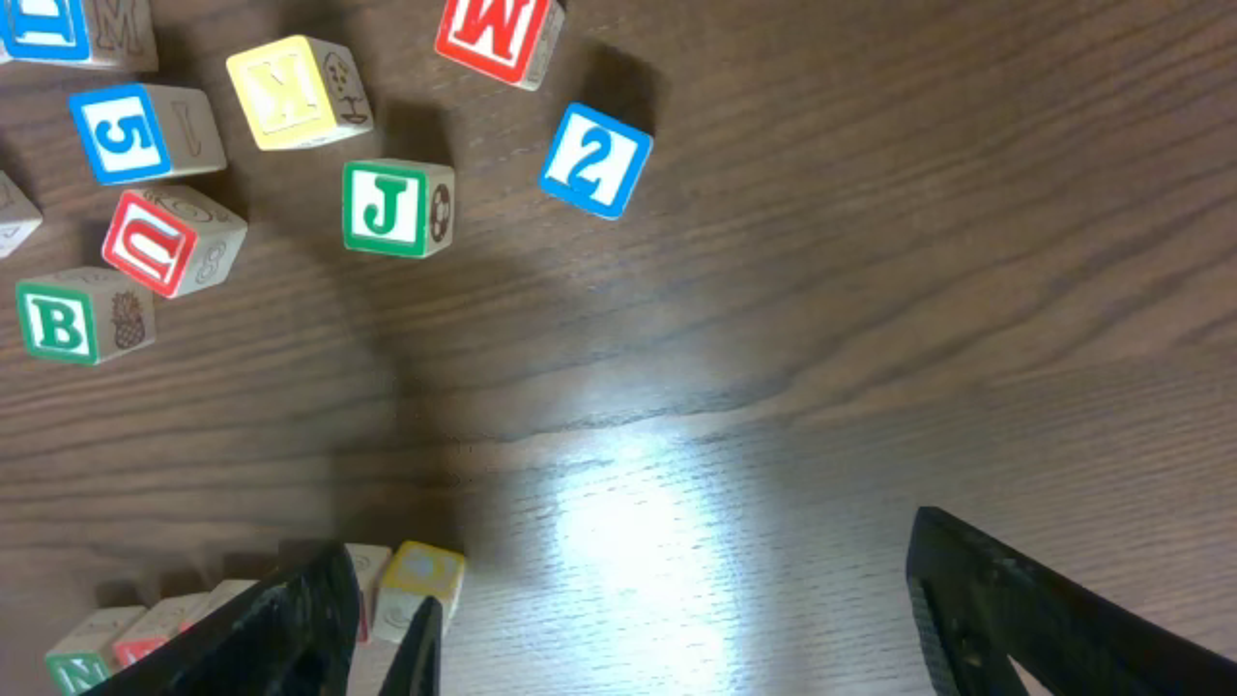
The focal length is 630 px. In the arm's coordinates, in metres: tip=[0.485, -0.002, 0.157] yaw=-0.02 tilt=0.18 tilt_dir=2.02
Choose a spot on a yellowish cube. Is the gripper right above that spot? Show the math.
Yellowish cube: pixel (294, 76)
Where the gripper would land: (648, 325)
Error right in the image ≈ -0.117 m
Error up in the image ≈ 0.089 m
Image right, in the arm's axes = (cos(yaw), sin(yaw)) = (cos(-0.02), sin(-0.02)) = (1.000, -0.020)
Image up, in the arm's axes = (-sin(yaw), cos(yaw)) = (0.020, 1.000)
Move = error right × image right + error up × image up = -0.117 × (1.000, -0.020) + 0.089 × (0.020, 1.000) = (-0.115, 0.091) m
New position = tip + move = (0.485, -0.002) + (-0.115, 0.091) = (0.370, 0.089) m
Length of the move = √((-0.115)² + 0.091²) = 0.147 m
Lined up (within 0.02 m)? 0.147 ≥ 0.02, so no
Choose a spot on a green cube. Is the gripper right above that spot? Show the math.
Green cube: pixel (397, 192)
Where the gripper would land: (648, 325)
Error right in the image ≈ -0.086 m
Error up in the image ≈ 0.051 m
Image right, in the arm's axes = (cos(yaw), sin(yaw)) = (cos(-0.02), sin(-0.02)) = (1.000, -0.020)
Image up, in the arm's axes = (-sin(yaw), cos(yaw)) = (0.020, 1.000)
Move = error right × image right + error up × image up = -0.086 × (1.000, -0.020) + 0.051 × (0.020, 1.000) = (-0.085, 0.053) m
New position = tip + move = (0.485, -0.002) + (-0.085, 0.053) = (0.400, 0.051) m
Length of the move = √((-0.085)² + 0.053²) = 0.100 m
Lined up (within 0.02 m)? 0.100 ≥ 0.02, so no
